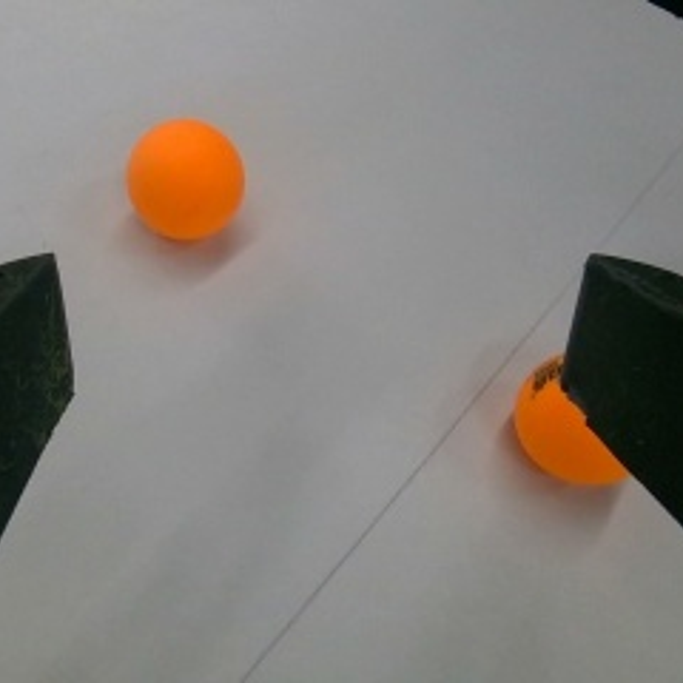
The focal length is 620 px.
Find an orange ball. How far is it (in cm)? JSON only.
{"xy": [183, 163], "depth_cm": 19.6}
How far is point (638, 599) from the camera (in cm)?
17.8
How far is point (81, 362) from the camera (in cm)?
18.9
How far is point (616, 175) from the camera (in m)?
0.287
